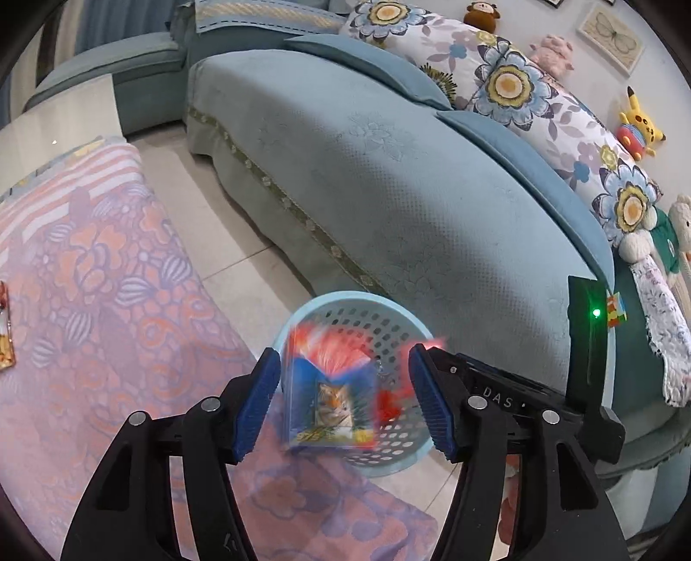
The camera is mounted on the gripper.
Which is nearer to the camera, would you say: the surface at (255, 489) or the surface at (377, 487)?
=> surface at (255, 489)
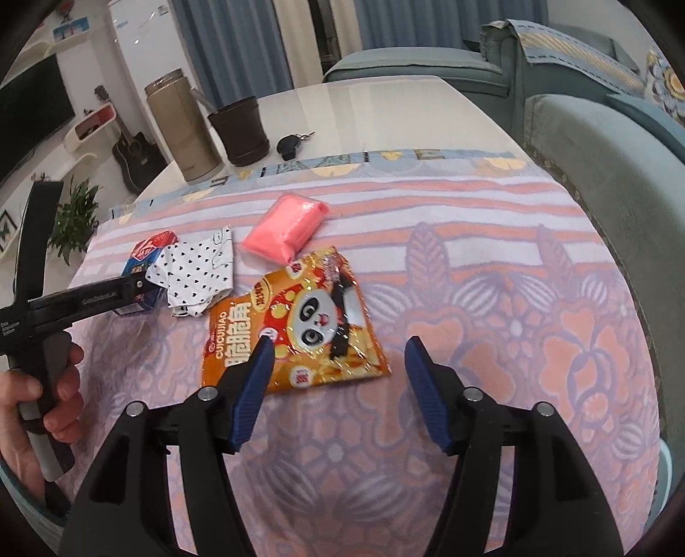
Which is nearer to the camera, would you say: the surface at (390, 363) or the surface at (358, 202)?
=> surface at (390, 363)
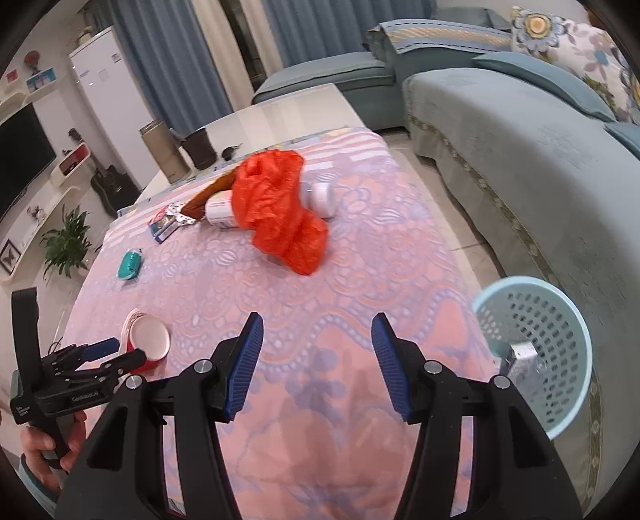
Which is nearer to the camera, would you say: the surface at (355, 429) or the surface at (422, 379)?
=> surface at (422, 379)
